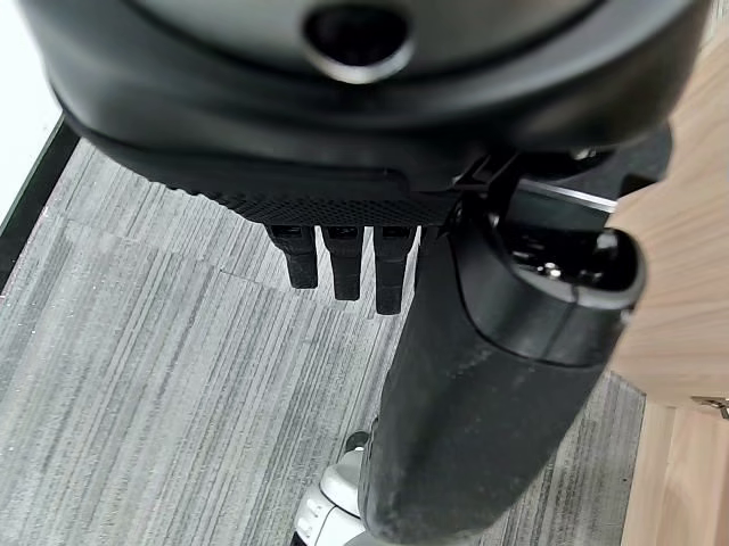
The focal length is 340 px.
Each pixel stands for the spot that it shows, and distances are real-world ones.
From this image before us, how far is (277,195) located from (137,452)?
0.652m

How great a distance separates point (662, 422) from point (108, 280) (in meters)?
0.982

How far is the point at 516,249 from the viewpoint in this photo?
0.209 feet

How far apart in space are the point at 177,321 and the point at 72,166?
35.2 cm

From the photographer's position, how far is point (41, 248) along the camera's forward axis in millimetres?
576

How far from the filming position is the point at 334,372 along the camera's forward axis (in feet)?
1.908

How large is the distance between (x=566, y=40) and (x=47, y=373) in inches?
30.38

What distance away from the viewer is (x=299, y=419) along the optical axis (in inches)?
22.13

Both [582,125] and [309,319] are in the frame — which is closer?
[582,125]

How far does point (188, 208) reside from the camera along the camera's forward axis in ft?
2.051

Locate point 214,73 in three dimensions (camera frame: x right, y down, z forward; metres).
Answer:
(-0.021, -0.028, 0.045)

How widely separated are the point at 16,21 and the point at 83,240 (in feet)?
1.069

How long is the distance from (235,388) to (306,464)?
0.553ft

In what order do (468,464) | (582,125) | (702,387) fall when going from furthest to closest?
(702,387), (468,464), (582,125)

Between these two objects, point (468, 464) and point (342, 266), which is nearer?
point (468, 464)

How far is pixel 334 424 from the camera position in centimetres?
56.4

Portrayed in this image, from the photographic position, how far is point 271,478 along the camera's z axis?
54.2cm

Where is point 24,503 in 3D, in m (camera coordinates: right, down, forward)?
(-0.539, 0.333, 0.510)

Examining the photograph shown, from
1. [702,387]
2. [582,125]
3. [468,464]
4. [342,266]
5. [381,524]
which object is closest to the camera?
[582,125]

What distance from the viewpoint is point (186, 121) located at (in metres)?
0.050

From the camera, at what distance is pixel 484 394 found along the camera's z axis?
0.207 ft

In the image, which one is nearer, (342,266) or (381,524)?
(381,524)

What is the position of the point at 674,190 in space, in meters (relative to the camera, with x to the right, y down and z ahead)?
(0.235, -0.075, 0.273)
